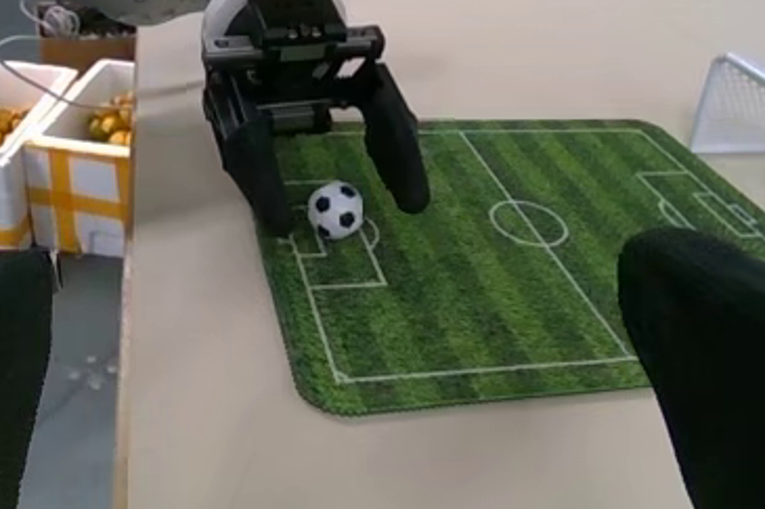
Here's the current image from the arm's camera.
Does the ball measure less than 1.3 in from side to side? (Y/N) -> Y
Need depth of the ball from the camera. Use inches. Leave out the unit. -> 12.7
